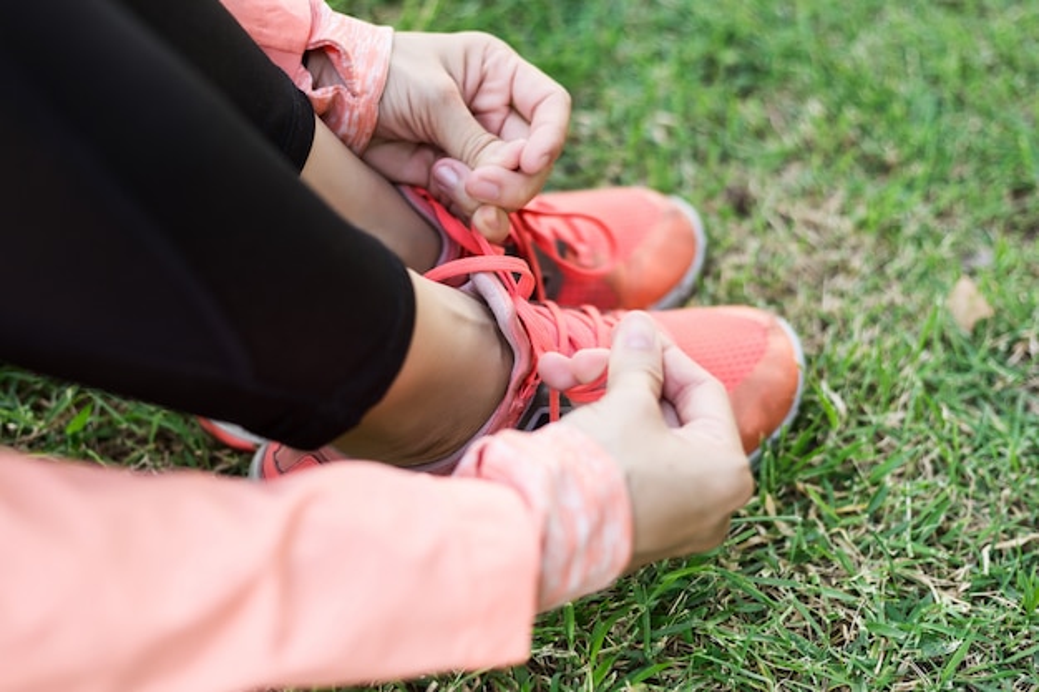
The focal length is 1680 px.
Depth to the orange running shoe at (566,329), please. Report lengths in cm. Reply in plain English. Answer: The distance from the camera to the orange running shoe at (566,329) is 70 centimetres.
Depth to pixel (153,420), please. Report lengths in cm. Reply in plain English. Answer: The distance from the camera to pixel (153,420) is 76 centimetres.
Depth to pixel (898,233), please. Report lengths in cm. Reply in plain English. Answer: The distance from the camera to pixel (898,233) is 84 centimetres.
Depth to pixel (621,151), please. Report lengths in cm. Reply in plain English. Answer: The distance from the camera to pixel (621,151) is 90 centimetres.
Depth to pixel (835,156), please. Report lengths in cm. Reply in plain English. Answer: The distance from the camera to pixel (835,156) is 88 centimetres.
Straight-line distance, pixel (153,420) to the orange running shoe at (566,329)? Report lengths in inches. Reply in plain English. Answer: Pixel (153,420) and the orange running shoe at (566,329) sit about 8 inches from each other.
